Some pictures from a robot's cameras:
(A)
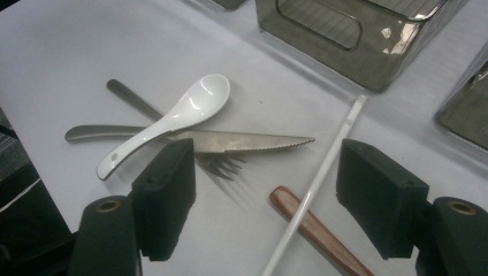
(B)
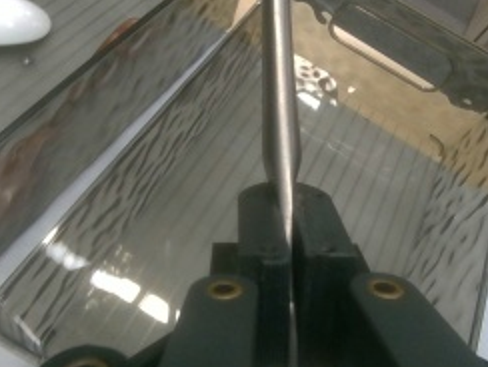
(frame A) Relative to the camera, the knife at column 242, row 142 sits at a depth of 20.3 centimeters.
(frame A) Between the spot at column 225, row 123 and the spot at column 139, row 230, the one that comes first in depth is the spot at column 139, row 230.
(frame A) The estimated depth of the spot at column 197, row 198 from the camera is 20.0 centimeters.
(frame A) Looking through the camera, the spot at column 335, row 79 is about 23.2 centimeters away.
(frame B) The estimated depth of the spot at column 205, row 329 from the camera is 6.0 centimeters.
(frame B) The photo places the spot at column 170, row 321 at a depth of 21.5 centimeters.
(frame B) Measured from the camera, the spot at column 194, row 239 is 23.8 centimeters away.
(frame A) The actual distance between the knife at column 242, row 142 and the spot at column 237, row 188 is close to 3.7 centimeters.
